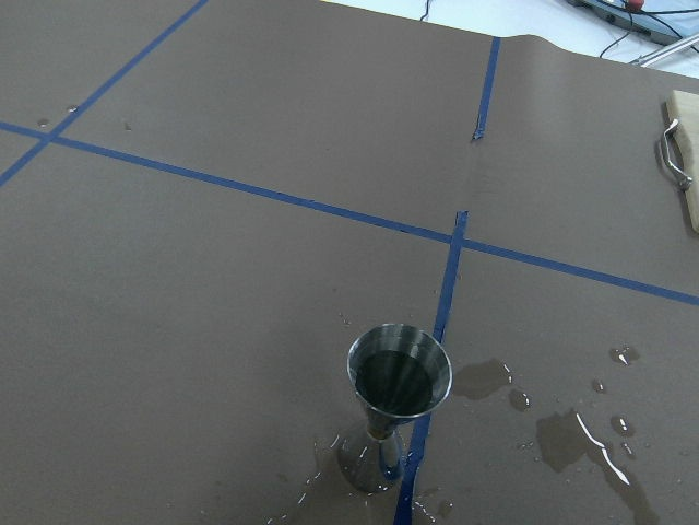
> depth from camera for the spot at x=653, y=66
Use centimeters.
87.9 cm
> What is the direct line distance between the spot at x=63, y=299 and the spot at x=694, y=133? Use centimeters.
63.2 cm
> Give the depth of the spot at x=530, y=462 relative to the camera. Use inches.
12.7 in
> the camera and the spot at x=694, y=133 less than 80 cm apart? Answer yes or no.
yes
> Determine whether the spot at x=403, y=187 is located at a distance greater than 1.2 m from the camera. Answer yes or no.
no
